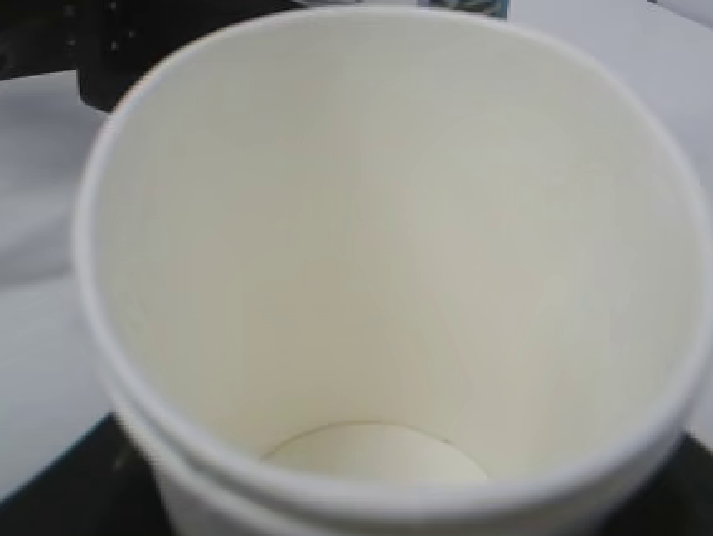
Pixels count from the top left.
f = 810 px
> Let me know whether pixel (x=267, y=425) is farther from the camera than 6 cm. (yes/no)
yes
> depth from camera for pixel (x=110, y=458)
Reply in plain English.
It's 9.0 cm away.
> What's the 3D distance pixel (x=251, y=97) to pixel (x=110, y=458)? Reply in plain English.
Approximately 4.6 cm.
